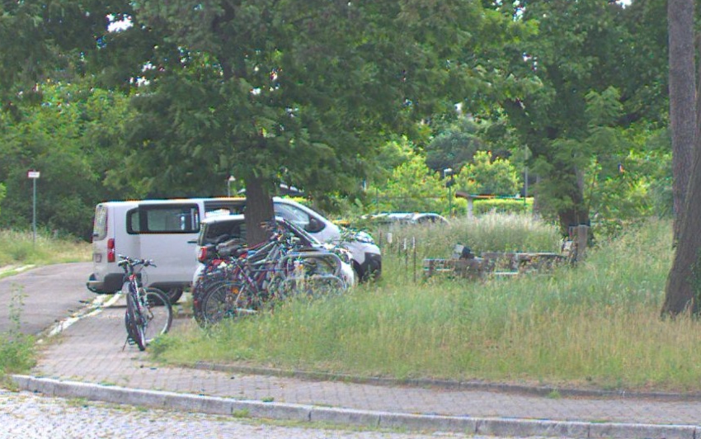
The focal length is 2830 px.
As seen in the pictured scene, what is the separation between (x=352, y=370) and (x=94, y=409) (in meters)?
2.60

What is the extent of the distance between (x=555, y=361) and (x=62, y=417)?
4.33m

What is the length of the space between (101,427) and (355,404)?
2297 mm

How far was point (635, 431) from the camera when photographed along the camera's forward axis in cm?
1976

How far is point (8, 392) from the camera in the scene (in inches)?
1011

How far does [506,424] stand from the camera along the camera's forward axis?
67.4 feet

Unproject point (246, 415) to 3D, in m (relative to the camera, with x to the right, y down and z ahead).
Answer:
(-0.83, 1.55, 22.52)

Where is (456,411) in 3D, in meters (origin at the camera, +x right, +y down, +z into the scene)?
(0.81, 1.46, 21.65)

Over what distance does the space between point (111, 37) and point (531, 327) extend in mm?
14154

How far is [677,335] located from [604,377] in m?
4.15

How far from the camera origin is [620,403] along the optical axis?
71.4 feet

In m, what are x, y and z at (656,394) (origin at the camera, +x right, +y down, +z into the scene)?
(2.37, 1.35, 21.83)

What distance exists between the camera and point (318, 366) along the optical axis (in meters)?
25.1

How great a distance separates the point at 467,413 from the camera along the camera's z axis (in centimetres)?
2116

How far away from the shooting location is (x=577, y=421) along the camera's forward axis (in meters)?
20.5

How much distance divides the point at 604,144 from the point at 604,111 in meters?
3.32

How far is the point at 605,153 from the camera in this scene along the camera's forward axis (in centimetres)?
6246

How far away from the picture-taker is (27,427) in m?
21.0
